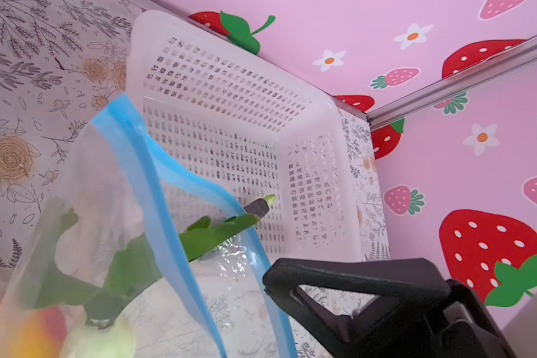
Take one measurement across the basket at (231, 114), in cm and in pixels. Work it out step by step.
Real span ≈ 39.5 cm
Edge pixels: (142, 14), (359, 241)
Apparent span = √((359 - 142)² + (241 - 14)²) = 314 px
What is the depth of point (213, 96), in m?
0.489
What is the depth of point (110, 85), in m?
0.433
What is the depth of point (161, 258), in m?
0.113
